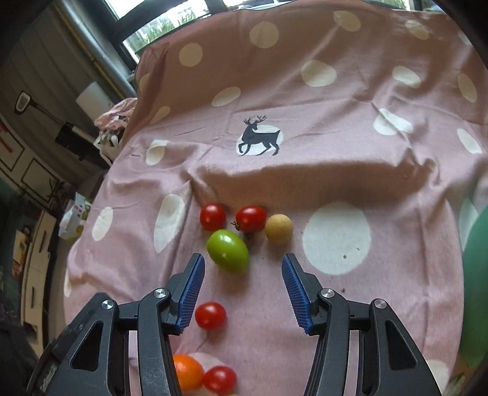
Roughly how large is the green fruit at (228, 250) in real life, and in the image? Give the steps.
Actual size ≈ 4.1 cm
Opposite edges: (208, 239), (248, 261)
Size in the image = √((248 − 208)² + (261 − 239)²) = 46 px
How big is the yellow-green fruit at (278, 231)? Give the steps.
Actual size ≈ 2.8 cm
Opposite edges: (278, 214), (278, 244)
Size in the image = 244 − 214 = 30 px
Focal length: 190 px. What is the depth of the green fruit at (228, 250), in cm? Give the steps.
Depth = focal length × actual size / size in the image = 190 × 4.1 / 46 = 16.9 cm
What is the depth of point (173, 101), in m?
0.41
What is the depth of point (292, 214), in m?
0.18
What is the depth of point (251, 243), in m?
0.18
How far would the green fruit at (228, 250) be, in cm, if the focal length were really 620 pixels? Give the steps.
Depth = focal length × actual size / size in the image = 620 × 4.1 / 46 = 55.3 cm
